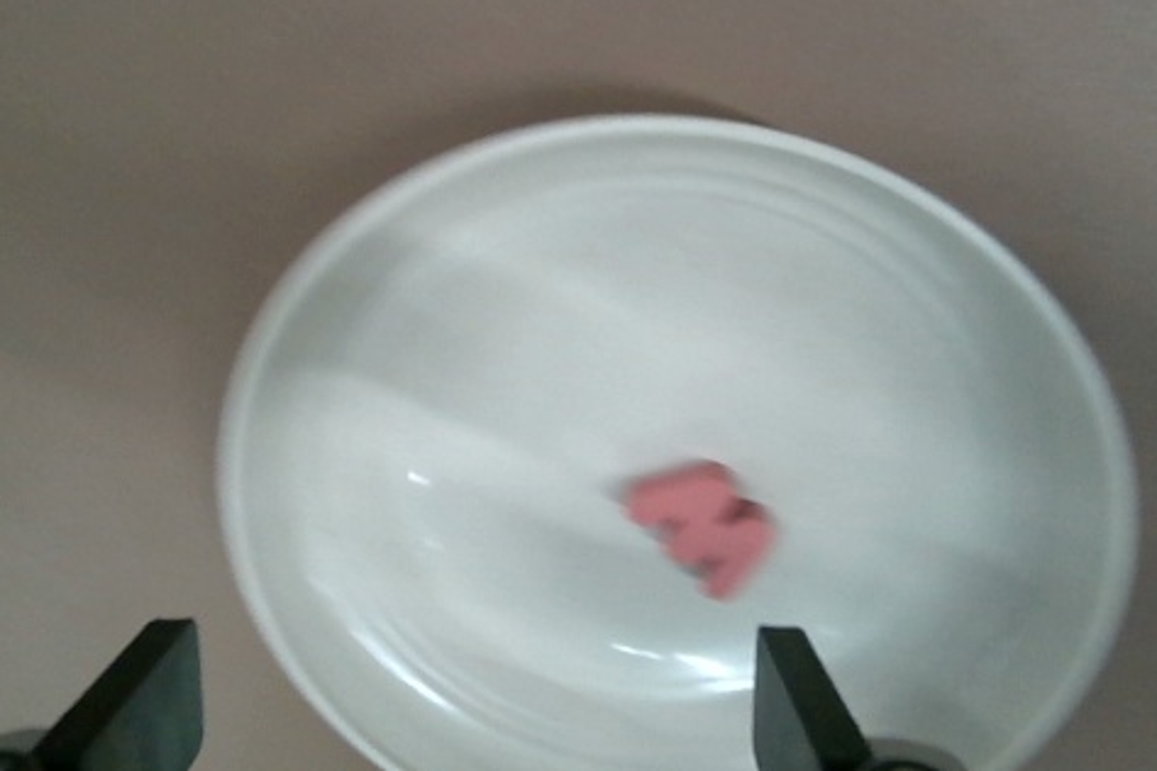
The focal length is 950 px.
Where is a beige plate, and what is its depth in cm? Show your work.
Location: (494, 347)
Opposite edges: (255, 621), (1088, 349)
Size in pixels = √((1088 - 255)² + (621 - 349)²) = 876 px
Actual size ≈ 19.6 cm
Distance from the camera = focal length · actual size / size in pixels = 950 · 19.6 / 876 = 21.3 cm
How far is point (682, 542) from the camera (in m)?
0.23
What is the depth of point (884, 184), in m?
0.18
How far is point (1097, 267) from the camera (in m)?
0.20
